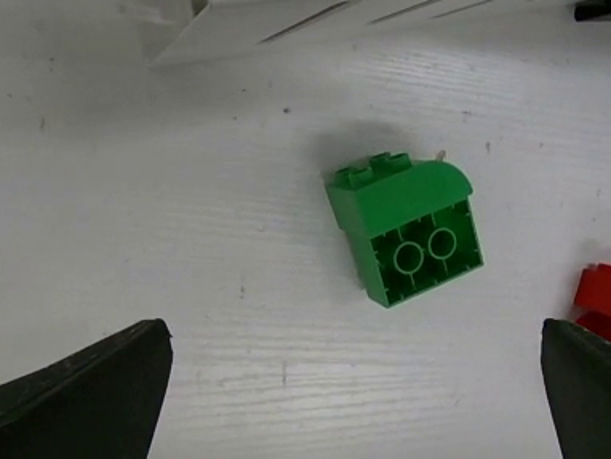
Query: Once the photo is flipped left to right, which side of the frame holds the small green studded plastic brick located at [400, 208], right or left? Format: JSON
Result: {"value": "left"}
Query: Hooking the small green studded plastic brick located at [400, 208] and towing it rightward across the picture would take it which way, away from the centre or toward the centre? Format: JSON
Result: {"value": "away from the centre"}
